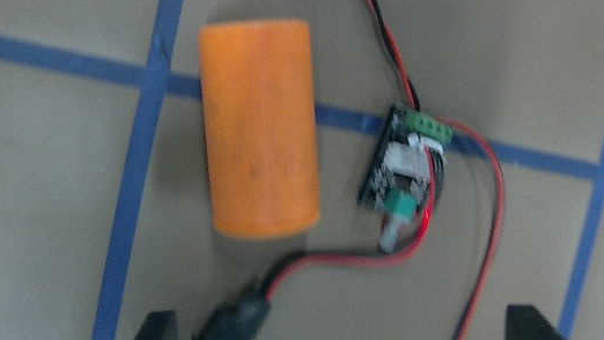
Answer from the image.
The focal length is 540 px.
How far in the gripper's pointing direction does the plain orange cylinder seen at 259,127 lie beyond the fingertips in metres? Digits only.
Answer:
0.062
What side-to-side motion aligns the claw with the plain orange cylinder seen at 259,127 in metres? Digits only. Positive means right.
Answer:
-0.027
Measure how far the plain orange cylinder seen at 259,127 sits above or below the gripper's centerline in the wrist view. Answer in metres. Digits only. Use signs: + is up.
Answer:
+0.051
